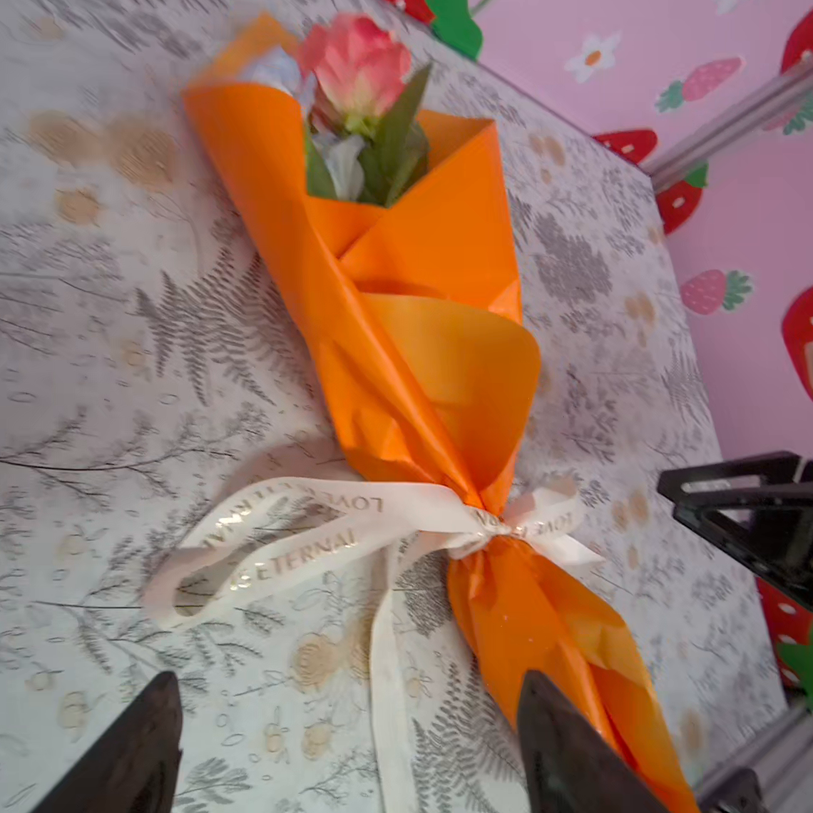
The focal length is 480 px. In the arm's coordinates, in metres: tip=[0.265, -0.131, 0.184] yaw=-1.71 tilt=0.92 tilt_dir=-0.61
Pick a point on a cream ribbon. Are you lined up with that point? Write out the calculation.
Cream ribbon: pixel (389, 511)
Spot straight below the gripper: (159, 636)
Offset right in the picture ≈ 0.102 m
Offset up in the picture ≈ 0.058 m
Picture right, in the arm's axes = (cos(yaw), sin(yaw)) = (cos(-1.71), sin(-1.71)) = (-0.139, -0.990)
Picture up, in the arm's axes = (-sin(yaw), cos(yaw)) = (0.990, -0.139)
Move = offset right × picture right + offset up × picture up = 0.102 × (-0.139, -0.990) + 0.058 × (0.990, -0.139) = (0.043, -0.109) m
New position = tip + move = (0.265, -0.131) + (0.043, -0.109) = (0.308, -0.240) m
Length of the move = √(0.043² + (-0.109)²) = 0.117 m
Lined up (within 0.02 m)? 0.117 ≥ 0.02, so no
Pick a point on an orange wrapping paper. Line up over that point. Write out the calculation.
Orange wrapping paper: pixel (374, 300)
Spot straight below the gripper: (159, 636)
Offset right in the picture ≈ 0.069 m
Offset up in the picture ≈ 0.151 m
Picture right, in the arm's axes = (cos(yaw), sin(yaw)) = (cos(-1.71), sin(-1.71)) = (-0.139, -0.990)
Picture up, in the arm's axes = (-sin(yaw), cos(yaw)) = (0.990, -0.139)
Move = offset right × picture right + offset up × picture up = 0.069 × (-0.139, -0.990) + 0.151 × (0.990, -0.139) = (0.140, -0.089) m
New position = tip + move = (0.265, -0.131) + (0.140, -0.089) = (0.405, -0.220) m
Length of the move = √(0.140² + (-0.089)²) = 0.166 m
Lined up to begin with (within 0.02 m)? 0.166 ≥ 0.02, so no
